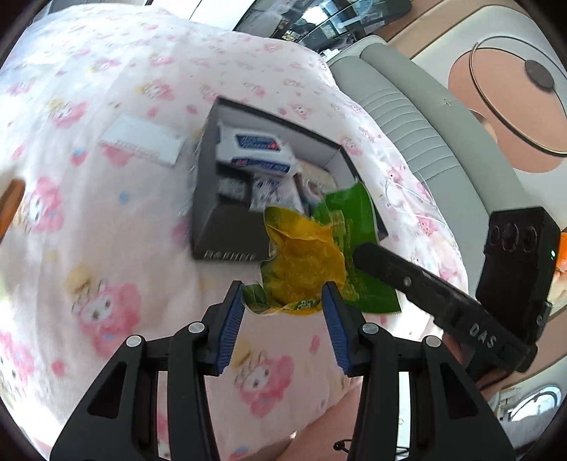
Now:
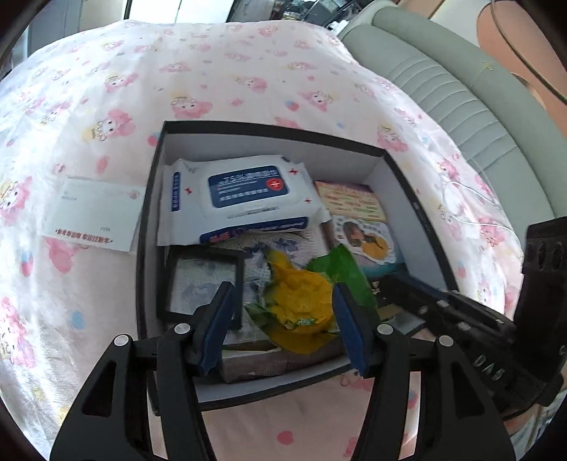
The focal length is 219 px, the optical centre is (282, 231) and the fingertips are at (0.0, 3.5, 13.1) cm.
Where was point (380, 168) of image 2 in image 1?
[337, 158]
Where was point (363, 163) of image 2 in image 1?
[326, 153]
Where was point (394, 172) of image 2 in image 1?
[348, 164]
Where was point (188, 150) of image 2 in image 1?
[225, 117]
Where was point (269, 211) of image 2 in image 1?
[268, 157]
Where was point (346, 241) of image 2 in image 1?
[309, 190]
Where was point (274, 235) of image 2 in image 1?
[268, 174]
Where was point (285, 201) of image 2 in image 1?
[278, 155]
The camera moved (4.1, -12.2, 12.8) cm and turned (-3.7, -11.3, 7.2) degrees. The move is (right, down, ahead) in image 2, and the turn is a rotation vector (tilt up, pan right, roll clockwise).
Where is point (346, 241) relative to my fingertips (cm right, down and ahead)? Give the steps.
Same point in image 1: (309, 190)
Lens distortion: small
With the camera's turn undone = (309, 190) rotated by (3.7, 11.3, -7.2) degrees = (348, 167)
Disparity in y = 167 - 241 = -74 px
Pixels from centre = 167 - 231 = -64 px
Depth = (focal length * move down - pixels from centre * move ahead) / disparity = (219 * (-12.2) - (-64) * 12.8) / (-74) = (-2671.8 - (-819.2)) / (-74) = -1852.6 / (-74) = 25.0 cm
Right of the camera ≈ 7.5 cm
Down from the camera ≈ 1.2 cm
Offset = (right, down, depth) - fingertips = (7.5, 1.2, 25.0) - (0.0, 3.5, 13.1) = (7.5, -2.3, 11.9) cm
Between the fingers? no
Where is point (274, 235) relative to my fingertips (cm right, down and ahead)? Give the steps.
Same point in image 1: (268, 174)
Lens distortion: small
With the camera's turn undone = (268, 174) rotated by (3.7, 11.3, -7.2) degrees = (303, 158)
Disparity in y = 158 - 235 = -77 px
Pixels from centre = 158 - 231 = -73 px
Depth = (focal length * move down - pixels from centre * move ahead) / disparity = (219 * (-12.2) - (-73) * 12.8) / (-77) = (-2671.8 - (-934.4)) / (-77) = -1737.4 / (-77) = 22.6 cm
Right of the camera = (x - centre x) * depth / focal length = (274 - 282) * 22.6 / 219 = -0.8 cm
Down from the camera = (y - centre y) * depth / focal length = (235 - 231) * 22.6 / 219 = 0.4 cm
Offset = (right, down, depth) - fingertips = (-0.8, 0.4, 22.6) - (0.0, 3.5, 13.1) = (-0.8, -3.1, 9.5) cm
Between the fingers? no
